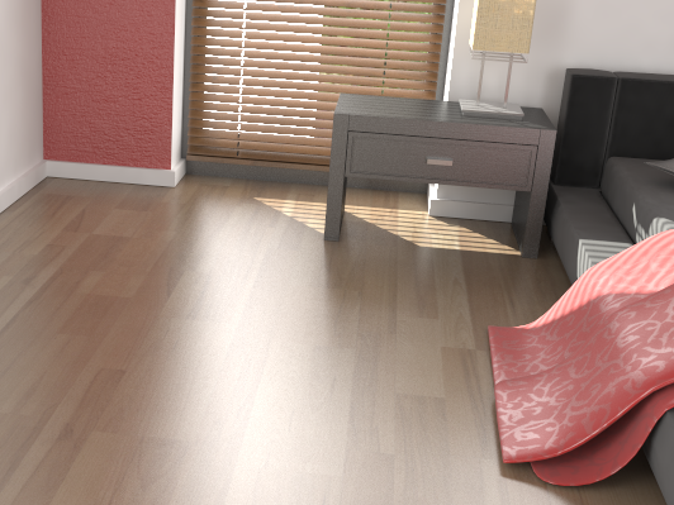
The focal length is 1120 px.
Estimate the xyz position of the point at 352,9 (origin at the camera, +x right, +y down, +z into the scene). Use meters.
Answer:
(0.05, -0.90, 4.26)

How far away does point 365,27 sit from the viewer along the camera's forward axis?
4.25 metres

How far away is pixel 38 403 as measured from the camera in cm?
241

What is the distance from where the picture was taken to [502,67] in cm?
400

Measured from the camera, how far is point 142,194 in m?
4.14

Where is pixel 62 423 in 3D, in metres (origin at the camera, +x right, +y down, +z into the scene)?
(-0.58, 0.36, 2.33)

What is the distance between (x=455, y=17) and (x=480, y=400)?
186cm

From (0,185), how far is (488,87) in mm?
1727

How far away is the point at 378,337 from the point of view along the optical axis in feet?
9.68

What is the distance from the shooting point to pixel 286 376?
2.66 m

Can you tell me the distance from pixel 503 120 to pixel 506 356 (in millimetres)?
1101

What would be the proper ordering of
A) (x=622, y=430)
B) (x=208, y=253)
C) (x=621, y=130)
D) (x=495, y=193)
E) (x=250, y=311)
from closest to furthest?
(x=622, y=430) < (x=250, y=311) < (x=208, y=253) < (x=621, y=130) < (x=495, y=193)

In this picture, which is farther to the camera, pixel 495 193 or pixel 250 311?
pixel 495 193

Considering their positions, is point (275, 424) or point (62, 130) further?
point (62, 130)

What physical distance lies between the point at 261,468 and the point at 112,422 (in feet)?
1.20

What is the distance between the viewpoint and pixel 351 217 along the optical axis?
4057mm

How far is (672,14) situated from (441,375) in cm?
183

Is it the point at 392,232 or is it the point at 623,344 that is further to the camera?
the point at 392,232

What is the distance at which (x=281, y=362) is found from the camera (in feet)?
8.98

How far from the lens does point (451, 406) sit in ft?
8.44

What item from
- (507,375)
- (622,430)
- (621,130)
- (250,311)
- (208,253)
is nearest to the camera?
(622,430)

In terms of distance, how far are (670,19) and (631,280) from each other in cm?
149

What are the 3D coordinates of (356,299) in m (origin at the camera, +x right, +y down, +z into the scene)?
(0.06, 0.13, 3.22)
